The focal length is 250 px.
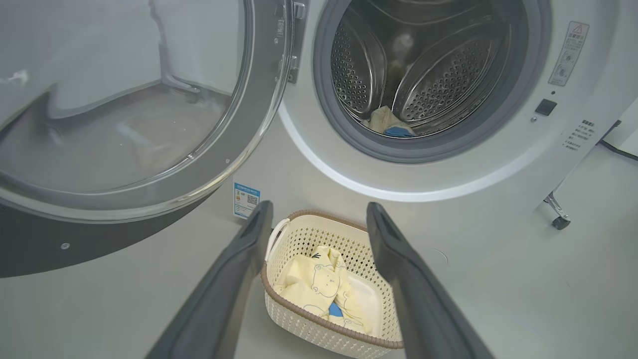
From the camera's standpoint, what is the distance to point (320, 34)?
378mm

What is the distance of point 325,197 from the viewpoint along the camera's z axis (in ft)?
1.735

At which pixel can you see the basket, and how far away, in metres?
(298,319), 0.376 metres

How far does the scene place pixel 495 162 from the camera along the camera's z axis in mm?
423

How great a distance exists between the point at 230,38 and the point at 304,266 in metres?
0.462

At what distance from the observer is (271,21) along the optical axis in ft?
1.015

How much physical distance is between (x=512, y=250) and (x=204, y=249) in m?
0.955

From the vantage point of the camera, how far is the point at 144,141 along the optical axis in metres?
0.255

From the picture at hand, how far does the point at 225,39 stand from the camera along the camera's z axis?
0.263 metres

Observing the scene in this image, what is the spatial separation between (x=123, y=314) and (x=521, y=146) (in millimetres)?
754

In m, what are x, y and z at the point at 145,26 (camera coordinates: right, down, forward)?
(-0.146, -0.124, 0.199)

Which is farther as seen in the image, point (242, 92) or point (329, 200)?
point (329, 200)

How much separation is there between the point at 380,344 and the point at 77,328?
0.507m

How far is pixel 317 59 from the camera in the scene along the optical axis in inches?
15.65

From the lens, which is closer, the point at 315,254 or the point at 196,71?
the point at 196,71

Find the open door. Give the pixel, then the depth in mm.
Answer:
(124, 125), 230 mm

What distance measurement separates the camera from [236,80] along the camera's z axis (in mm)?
299

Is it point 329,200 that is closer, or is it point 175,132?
point 175,132

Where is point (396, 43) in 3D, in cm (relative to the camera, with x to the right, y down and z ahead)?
(19.6, -33.3, 62.0)

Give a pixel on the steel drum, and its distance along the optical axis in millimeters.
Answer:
[423,69], 655 millimeters
